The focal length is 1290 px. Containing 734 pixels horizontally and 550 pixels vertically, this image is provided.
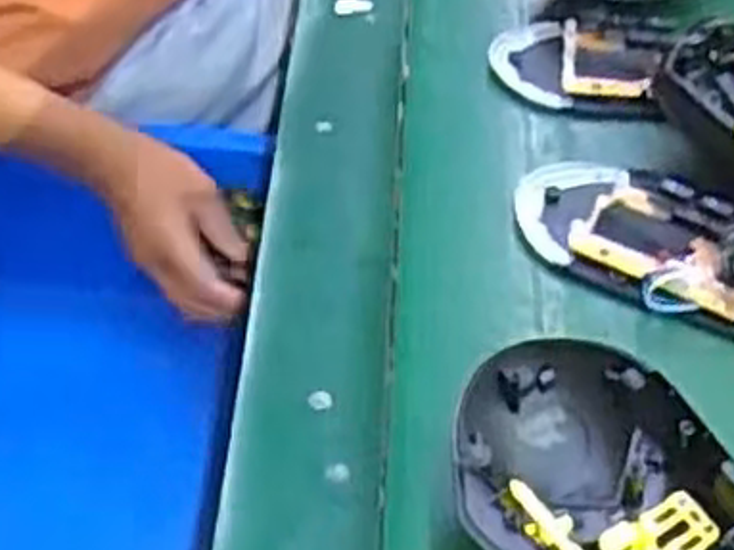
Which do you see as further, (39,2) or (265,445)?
(39,2)

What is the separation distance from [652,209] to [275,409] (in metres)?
0.17

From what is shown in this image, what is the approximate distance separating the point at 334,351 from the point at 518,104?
16.4 centimetres

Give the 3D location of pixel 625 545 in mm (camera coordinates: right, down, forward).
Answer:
(74, 77, 358)

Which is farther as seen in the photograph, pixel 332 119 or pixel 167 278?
pixel 167 278

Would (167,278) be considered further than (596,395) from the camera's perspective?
Yes

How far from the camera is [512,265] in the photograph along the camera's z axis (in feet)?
1.57

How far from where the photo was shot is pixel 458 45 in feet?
1.93

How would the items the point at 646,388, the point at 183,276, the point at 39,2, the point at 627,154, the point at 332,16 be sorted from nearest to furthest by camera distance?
the point at 646,388, the point at 627,154, the point at 332,16, the point at 183,276, the point at 39,2

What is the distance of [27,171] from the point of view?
0.83 metres

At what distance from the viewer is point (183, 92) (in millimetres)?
900

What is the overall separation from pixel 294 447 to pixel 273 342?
51 millimetres

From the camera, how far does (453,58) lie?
579 millimetres

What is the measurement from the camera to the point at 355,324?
459 millimetres

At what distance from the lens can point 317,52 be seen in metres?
0.59

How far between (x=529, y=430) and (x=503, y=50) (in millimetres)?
229

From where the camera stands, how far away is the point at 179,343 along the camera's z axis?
2.666 feet

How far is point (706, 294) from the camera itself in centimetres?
45.6

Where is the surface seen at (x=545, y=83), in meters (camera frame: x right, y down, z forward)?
(0.077, -0.082, 0.564)

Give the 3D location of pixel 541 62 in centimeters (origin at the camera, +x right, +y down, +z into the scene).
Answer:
(7.7, -9.3, 57.4)

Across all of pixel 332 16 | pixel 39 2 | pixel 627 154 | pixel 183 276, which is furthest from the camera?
pixel 39 2

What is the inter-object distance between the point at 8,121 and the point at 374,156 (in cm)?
35.1

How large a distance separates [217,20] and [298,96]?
1.190 ft
